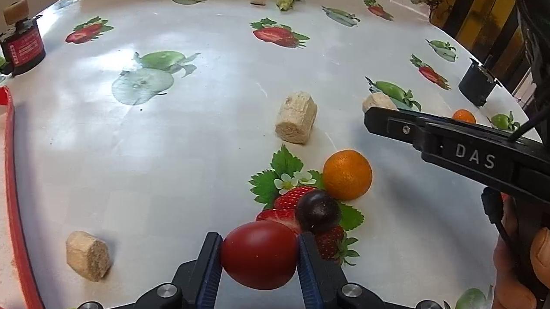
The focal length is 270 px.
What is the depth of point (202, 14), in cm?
33.5
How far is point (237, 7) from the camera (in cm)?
36.8
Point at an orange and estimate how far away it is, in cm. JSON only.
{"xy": [347, 175], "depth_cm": 16.5}
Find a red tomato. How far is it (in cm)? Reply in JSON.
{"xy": [261, 251], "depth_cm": 10.5}
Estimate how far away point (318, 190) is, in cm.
16.1
